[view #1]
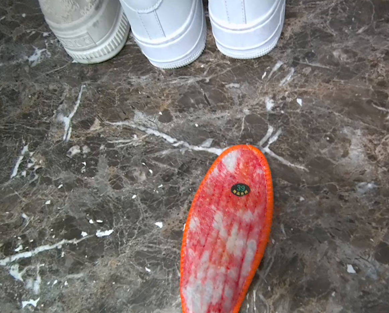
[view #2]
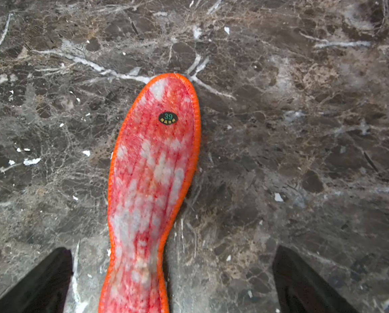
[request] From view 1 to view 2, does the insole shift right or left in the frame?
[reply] left
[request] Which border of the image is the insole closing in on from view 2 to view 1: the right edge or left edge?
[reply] right edge
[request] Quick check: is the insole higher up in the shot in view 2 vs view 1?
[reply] yes
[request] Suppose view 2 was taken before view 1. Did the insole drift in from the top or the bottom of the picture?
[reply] the top
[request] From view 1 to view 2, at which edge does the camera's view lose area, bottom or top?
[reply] top
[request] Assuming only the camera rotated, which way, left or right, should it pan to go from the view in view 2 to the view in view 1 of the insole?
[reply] left
